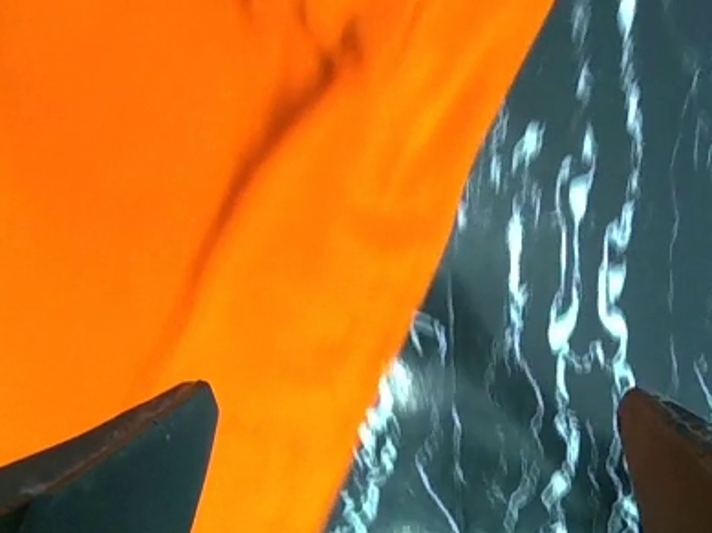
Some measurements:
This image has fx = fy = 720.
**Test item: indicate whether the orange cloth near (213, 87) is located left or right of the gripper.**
left

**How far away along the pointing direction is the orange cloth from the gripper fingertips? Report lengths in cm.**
~15.4 cm

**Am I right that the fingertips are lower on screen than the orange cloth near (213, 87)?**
yes

